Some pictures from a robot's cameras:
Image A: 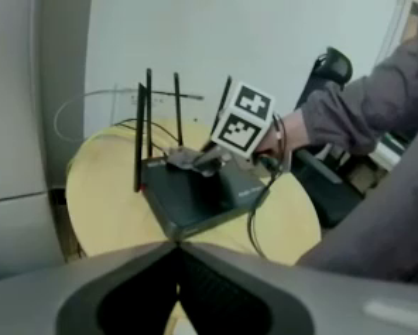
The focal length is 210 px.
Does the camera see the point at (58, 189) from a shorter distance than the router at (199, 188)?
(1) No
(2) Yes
1
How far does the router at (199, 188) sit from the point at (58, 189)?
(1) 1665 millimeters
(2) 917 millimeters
2
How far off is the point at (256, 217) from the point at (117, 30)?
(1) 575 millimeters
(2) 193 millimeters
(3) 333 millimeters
1
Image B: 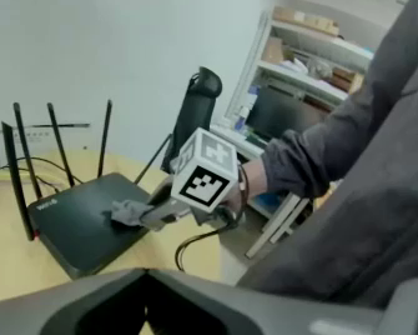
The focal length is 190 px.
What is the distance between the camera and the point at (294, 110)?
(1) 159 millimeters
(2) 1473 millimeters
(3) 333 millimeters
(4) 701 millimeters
2
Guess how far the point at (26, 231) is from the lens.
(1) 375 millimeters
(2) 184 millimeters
2
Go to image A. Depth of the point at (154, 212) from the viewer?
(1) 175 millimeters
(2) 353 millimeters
2
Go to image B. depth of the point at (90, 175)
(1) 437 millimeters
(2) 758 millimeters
1
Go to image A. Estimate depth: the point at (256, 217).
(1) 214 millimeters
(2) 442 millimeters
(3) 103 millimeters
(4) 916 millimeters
2
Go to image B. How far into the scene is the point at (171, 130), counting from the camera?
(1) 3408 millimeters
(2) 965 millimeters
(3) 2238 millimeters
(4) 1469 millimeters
2
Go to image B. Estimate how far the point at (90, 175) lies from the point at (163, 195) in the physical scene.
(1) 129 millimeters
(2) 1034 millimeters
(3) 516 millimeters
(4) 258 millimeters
4
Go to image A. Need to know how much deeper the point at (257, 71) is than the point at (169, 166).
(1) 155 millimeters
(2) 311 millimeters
2
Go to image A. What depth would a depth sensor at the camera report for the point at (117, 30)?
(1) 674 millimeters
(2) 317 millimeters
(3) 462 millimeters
3
